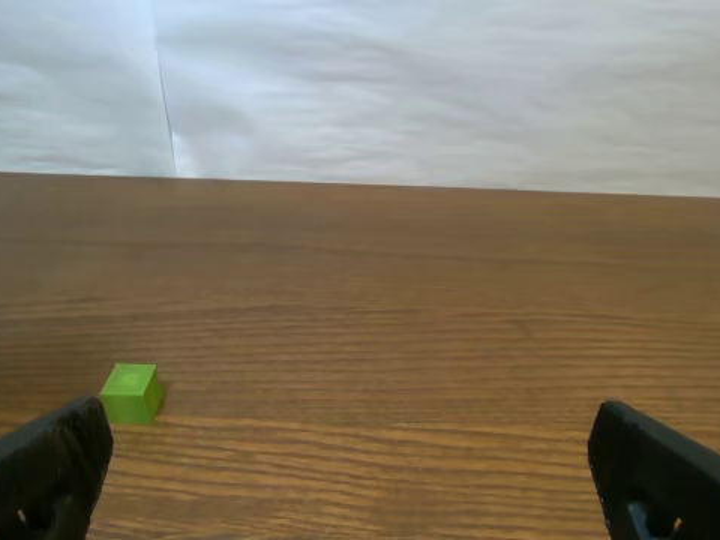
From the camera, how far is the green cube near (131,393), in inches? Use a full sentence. From where the picture was taken, the green cube near (131,393) is about 11.4 in away.
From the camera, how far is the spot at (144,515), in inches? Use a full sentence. From where the picture was taken, the spot at (144,515) is about 9.9 in away.
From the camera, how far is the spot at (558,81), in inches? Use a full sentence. From where the picture was taken, the spot at (558,81) is about 22.1 in away.
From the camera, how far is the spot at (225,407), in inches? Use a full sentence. From where the picture was taken, the spot at (225,407) is about 12.4 in away.
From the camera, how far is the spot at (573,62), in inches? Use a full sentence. From where the picture was taken, the spot at (573,62) is about 21.7 in away.
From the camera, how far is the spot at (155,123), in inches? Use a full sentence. From where the picture was taken, the spot at (155,123) is about 23.4 in away.
